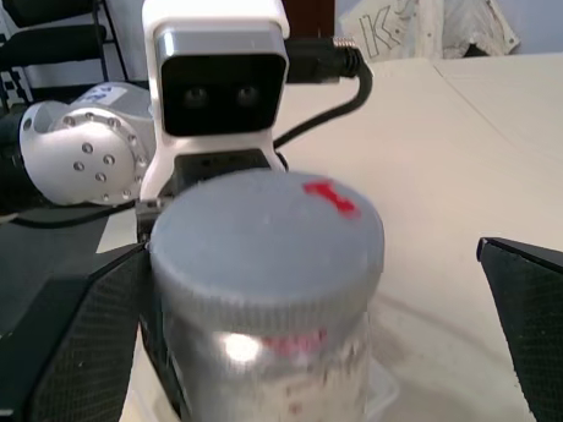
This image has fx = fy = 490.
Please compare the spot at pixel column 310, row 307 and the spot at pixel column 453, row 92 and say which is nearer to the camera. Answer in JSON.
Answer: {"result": "spot at pixel column 310, row 307"}
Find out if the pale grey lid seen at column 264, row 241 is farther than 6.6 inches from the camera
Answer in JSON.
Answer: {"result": false}
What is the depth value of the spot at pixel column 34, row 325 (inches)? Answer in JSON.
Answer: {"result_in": 2.5}
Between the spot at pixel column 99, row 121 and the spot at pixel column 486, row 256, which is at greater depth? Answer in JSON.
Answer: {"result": "spot at pixel column 99, row 121"}
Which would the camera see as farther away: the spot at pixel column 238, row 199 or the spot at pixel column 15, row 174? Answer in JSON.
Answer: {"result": "spot at pixel column 15, row 174"}
